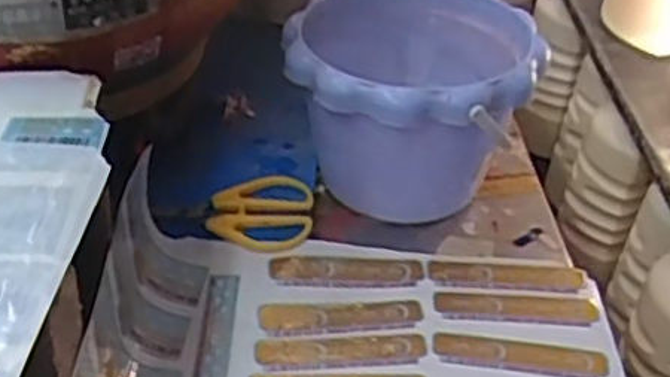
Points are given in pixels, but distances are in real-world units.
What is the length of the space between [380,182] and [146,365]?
0.189 m

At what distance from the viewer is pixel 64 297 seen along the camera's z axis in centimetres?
37.9

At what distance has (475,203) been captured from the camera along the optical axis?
0.621 meters

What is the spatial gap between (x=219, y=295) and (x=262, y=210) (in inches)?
2.72

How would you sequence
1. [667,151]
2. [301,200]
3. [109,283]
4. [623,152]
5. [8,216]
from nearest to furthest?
[8,216], [109,283], [301,200], [667,151], [623,152]

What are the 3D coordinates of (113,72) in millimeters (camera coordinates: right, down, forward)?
(-121, -63, 502)

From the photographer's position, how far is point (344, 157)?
1.866 ft

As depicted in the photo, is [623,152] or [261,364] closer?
[261,364]

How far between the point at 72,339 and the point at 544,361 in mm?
257

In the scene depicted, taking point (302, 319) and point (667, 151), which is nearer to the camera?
point (302, 319)

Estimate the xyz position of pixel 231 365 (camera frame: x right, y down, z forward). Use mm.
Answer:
(-56, 95, 494)

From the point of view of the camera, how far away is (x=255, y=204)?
581 mm

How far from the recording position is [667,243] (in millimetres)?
730

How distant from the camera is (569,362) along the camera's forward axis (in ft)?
1.672

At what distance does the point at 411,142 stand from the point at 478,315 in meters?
0.106

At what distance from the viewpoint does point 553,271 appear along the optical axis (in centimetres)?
56.7

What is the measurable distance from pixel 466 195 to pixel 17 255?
0.317 metres

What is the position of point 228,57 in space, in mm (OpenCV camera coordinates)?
(-80, -99, 698)

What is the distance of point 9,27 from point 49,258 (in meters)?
0.146

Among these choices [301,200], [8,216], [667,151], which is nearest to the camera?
[8,216]

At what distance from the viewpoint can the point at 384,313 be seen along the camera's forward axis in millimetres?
533

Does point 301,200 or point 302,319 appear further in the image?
point 301,200

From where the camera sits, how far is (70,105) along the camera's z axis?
17.39 inches
